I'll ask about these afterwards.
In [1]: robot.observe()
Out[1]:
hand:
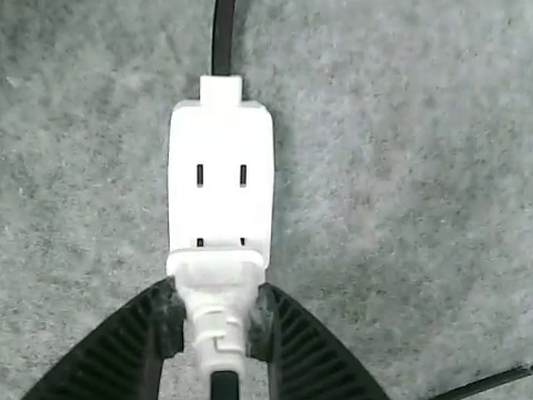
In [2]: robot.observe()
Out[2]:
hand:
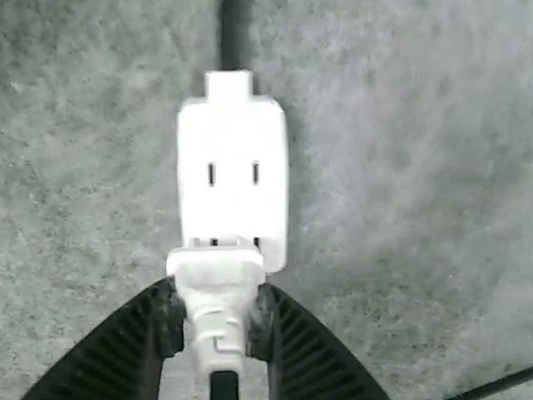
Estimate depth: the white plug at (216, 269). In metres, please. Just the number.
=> 0.125
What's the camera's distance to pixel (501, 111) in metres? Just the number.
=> 0.155
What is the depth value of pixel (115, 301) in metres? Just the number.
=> 0.167
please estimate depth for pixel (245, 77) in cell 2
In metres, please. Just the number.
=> 0.137
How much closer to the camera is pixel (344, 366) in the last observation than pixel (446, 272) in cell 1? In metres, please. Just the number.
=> 0.081
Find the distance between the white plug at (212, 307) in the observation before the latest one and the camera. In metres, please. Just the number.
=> 0.118
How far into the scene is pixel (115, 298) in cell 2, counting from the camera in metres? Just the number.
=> 0.167
